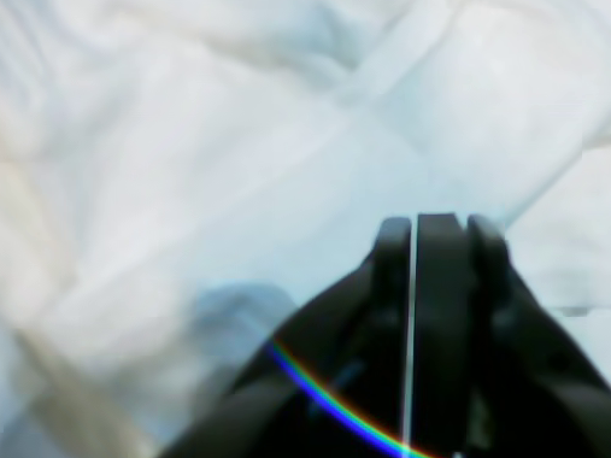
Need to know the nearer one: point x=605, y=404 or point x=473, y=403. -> point x=605, y=404
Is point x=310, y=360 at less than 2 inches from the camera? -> no
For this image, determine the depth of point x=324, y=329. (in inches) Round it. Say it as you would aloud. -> four inches
